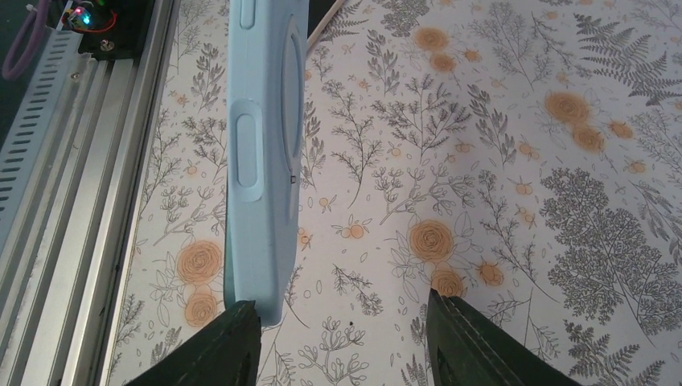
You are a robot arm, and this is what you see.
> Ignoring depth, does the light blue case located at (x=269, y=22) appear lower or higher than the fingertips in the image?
The light blue case located at (x=269, y=22) is higher in the image.
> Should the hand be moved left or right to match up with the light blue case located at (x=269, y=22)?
Easy: left.
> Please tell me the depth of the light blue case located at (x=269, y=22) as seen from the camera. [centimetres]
Around 9.2 centimetres.
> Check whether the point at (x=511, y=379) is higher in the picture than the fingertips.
No.
